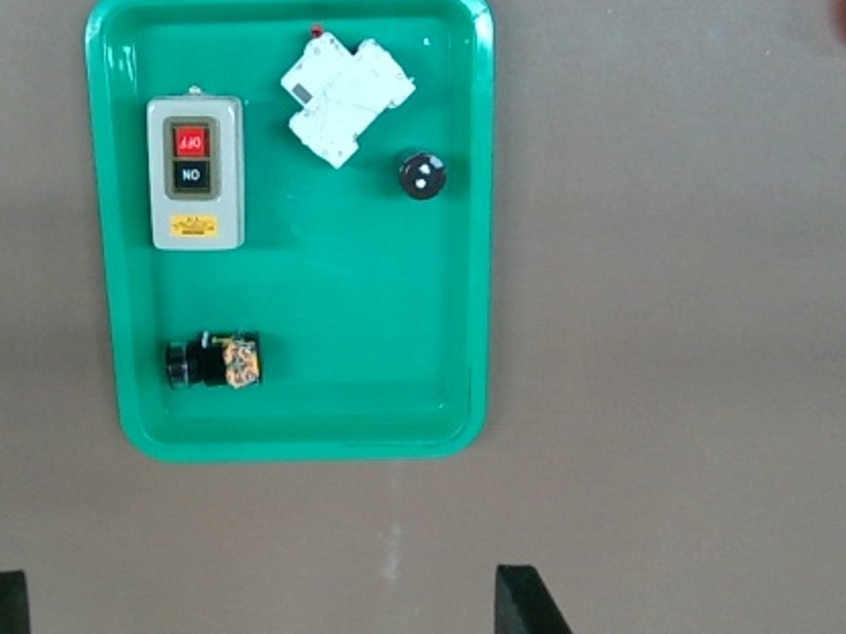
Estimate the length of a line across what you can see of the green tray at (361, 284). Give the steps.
True size ≈ 26.1 cm
Edge pixels: (103, 223), (490, 214)
Size in pixels = √((490 - 103)² + (223 - 214)²) = 387 px
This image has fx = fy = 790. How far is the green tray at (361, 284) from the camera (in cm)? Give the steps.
Distance from the camera = focal length · true size / size in pixels = 790 · 26.1 / 387 = 53.3 cm
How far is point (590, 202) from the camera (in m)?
0.555
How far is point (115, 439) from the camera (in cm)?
60.6
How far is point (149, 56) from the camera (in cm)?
53.4
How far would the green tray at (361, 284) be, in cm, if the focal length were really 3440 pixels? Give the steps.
Distance from the camera = focal length · true size / size in pixels = 3440 · 26.1 / 387 = 232.0 cm
